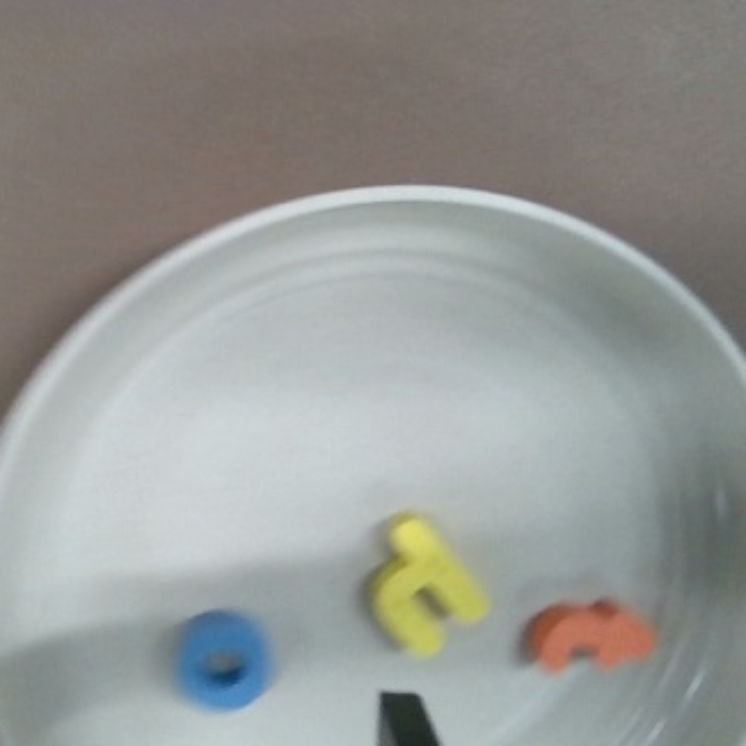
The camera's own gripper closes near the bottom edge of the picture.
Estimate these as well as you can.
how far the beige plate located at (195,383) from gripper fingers 8.1 cm
